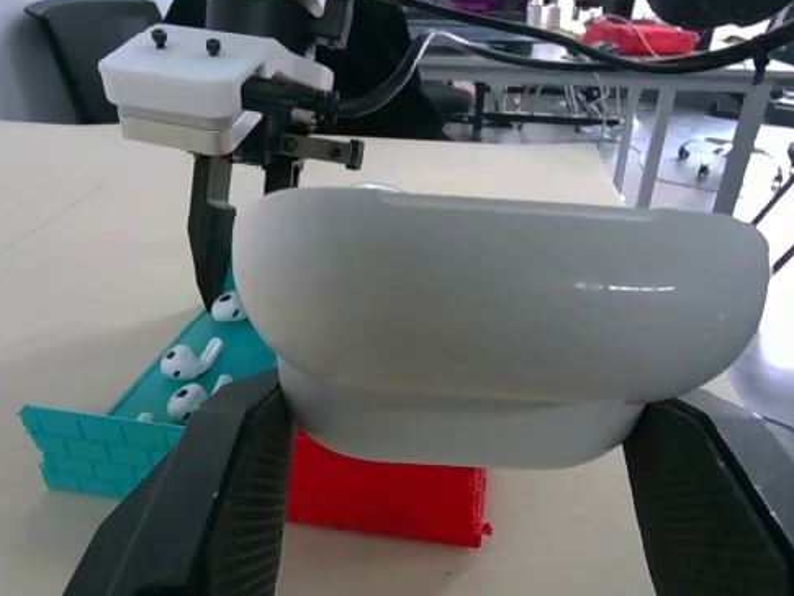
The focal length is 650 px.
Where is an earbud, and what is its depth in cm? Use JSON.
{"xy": [180, 364], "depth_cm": 27.4}
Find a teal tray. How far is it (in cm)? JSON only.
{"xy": [94, 454], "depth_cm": 20.6}
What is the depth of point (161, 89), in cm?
21.8
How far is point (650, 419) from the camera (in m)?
0.086
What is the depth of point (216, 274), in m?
0.297
